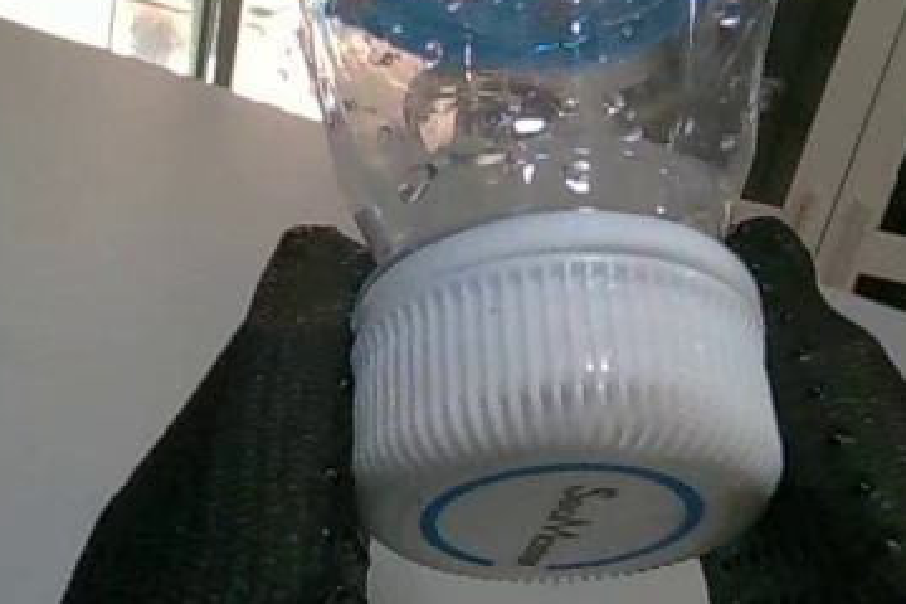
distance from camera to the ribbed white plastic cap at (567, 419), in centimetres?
Its depth is about 6.2 cm.
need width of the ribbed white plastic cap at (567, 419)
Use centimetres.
I'd put it at 2.8 cm.
